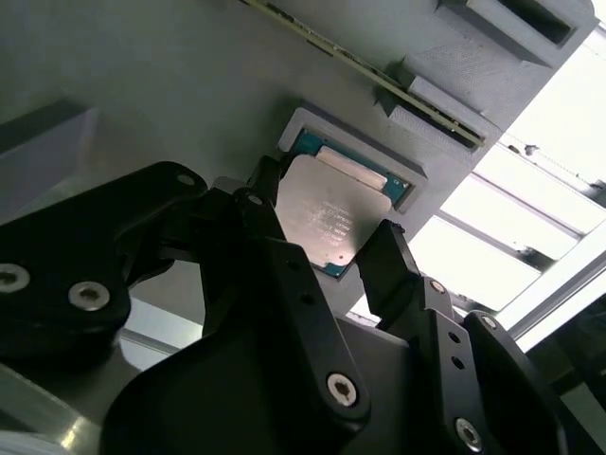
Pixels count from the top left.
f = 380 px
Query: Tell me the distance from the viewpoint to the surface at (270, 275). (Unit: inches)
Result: 3.2
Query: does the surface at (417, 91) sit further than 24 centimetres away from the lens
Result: no
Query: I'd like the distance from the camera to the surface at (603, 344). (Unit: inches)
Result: 52.9
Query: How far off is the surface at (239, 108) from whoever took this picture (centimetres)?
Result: 14.3
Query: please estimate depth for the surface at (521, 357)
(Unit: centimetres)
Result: 10.1
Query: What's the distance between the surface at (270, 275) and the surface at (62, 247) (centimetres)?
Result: 3.9
